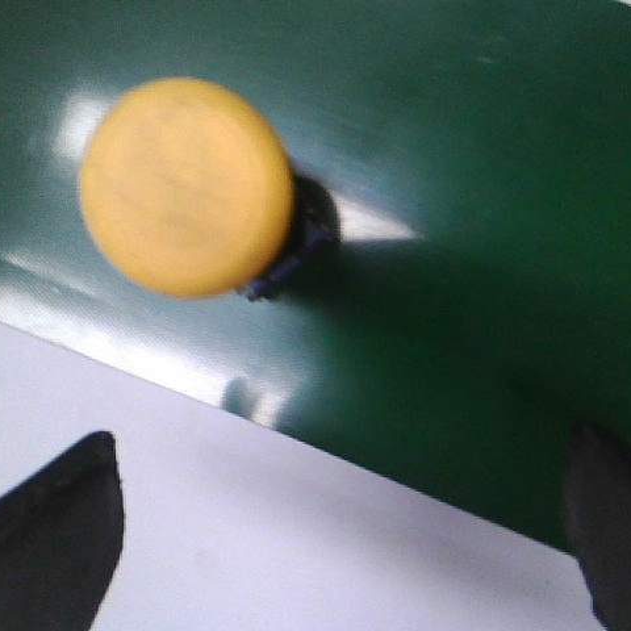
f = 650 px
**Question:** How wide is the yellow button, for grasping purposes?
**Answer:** 1.5 inches

